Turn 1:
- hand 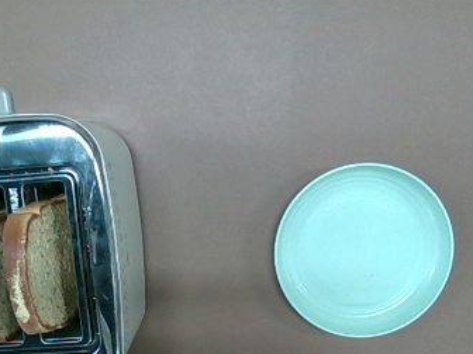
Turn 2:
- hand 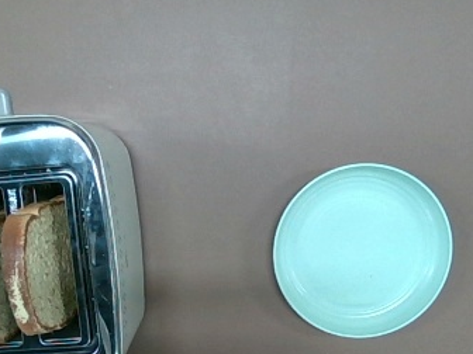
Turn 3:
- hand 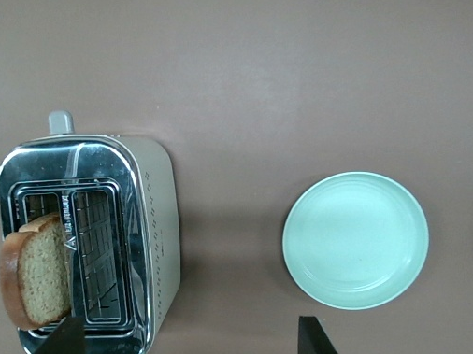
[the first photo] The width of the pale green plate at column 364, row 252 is 199 mm.
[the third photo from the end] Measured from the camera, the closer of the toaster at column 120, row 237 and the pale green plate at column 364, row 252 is the toaster.
